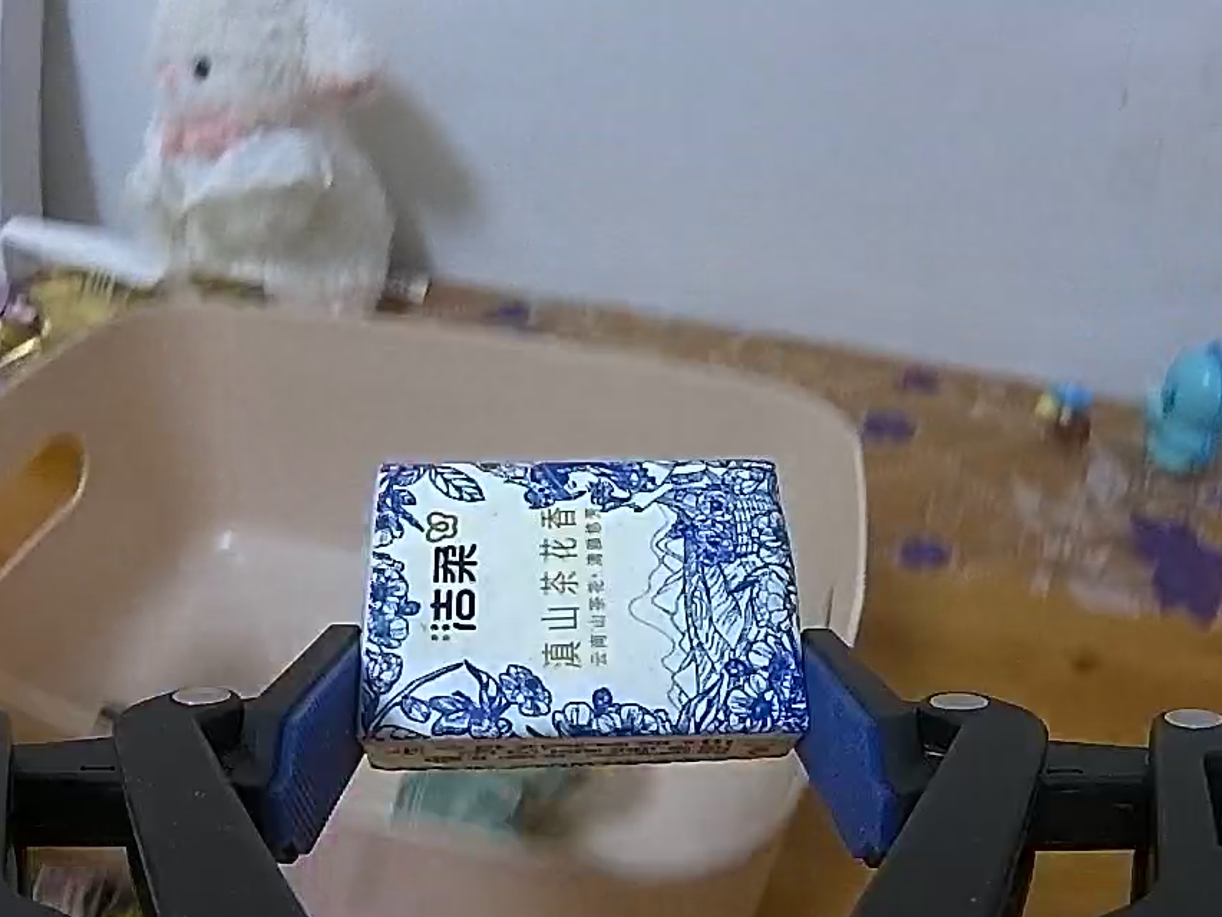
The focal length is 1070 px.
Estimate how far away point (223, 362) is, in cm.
42.5
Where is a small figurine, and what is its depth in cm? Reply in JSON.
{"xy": [1064, 412], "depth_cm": 55.2}
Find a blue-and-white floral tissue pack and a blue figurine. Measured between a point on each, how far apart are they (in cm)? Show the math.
Blue-and-white floral tissue pack: at (555, 613), depth: about 13.7 cm
Blue figurine: at (1201, 392), depth: about 50.6 cm
Offset across the image: about 33.1 cm
Depth offset = 50.6 - 13.7 = 36.9 cm
Straight-line distance = sqrt(offset across the image^2 + depth offset^2) = sqrt(33.1^2 + 36.9^2) = 49.6 cm
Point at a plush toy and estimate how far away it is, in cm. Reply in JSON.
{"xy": [251, 178], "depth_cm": 55.3}
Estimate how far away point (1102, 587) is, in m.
0.456
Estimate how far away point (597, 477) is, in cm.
14.9
